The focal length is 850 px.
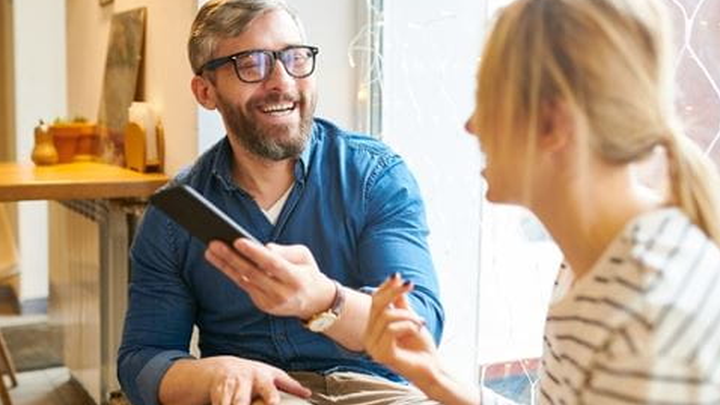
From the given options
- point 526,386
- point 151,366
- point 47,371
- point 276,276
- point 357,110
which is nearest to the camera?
point 276,276

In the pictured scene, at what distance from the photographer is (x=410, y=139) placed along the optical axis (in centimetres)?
203

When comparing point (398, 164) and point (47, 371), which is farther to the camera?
point (47, 371)

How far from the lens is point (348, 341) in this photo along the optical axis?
4.33 feet

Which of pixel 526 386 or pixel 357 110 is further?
pixel 357 110

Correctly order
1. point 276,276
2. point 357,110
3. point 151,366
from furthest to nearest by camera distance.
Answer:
1. point 357,110
2. point 151,366
3. point 276,276

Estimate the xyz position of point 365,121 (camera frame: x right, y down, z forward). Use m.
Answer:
(0.01, -0.20, 2.07)

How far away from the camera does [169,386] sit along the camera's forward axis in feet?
4.32

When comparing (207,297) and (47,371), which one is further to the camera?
(47,371)

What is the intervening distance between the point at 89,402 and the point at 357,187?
188 centimetres

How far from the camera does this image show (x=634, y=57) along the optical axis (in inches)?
28.6

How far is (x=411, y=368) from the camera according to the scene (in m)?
0.92

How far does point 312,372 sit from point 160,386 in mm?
266

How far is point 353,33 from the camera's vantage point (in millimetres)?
2060

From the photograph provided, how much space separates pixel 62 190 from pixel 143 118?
11.3 inches

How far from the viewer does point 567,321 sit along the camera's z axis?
0.78 meters

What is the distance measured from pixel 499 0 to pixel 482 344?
2.40ft

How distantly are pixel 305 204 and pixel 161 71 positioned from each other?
90cm

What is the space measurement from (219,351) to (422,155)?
74 centimetres

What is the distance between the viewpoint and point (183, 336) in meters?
1.48

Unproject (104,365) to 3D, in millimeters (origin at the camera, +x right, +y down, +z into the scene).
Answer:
(-760, 484, 2528)

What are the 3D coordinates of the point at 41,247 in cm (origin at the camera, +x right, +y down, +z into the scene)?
(-160, 23, 426)

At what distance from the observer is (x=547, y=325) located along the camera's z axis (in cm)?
86
